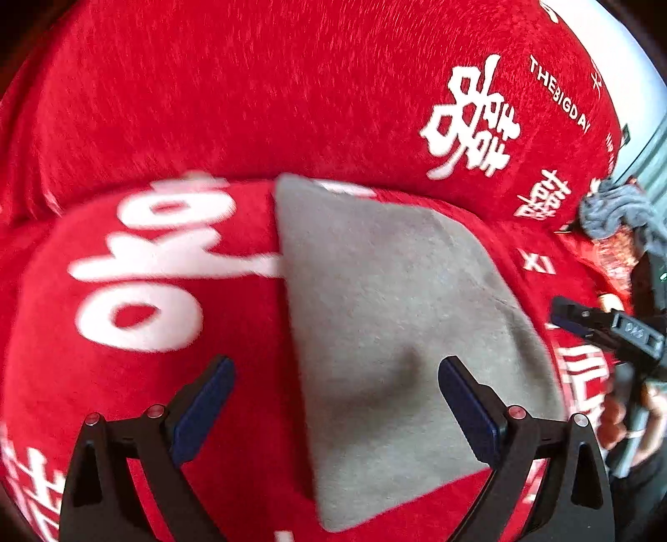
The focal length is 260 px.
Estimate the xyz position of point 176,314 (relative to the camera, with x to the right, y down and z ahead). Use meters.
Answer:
(-0.120, 0.022, 0.167)

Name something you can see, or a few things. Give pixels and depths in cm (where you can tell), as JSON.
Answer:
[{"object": "folded grey garment", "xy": [391, 317], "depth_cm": 16.4}, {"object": "crumpled grey-blue cloth", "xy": [617, 212]}, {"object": "red sofa cover", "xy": [137, 292], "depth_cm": 16.7}]

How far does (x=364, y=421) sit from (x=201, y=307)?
0.464 ft

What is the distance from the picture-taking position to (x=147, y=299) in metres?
0.166

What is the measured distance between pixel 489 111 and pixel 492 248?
0.218m

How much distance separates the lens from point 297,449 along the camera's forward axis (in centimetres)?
13.8

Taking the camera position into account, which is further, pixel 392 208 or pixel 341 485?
pixel 392 208

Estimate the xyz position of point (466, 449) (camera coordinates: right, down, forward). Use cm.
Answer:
(7.9, 10.0, 11.8)

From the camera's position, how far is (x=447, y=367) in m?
0.103

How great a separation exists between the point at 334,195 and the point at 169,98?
7.85 inches

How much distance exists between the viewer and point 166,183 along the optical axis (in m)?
0.246

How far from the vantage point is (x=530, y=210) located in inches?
17.32

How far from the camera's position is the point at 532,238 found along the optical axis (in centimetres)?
46.8

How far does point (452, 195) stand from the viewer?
0.363 m

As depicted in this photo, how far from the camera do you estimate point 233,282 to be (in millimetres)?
199

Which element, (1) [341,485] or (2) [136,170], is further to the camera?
(2) [136,170]

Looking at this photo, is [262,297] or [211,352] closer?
[211,352]

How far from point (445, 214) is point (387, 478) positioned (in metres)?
0.362
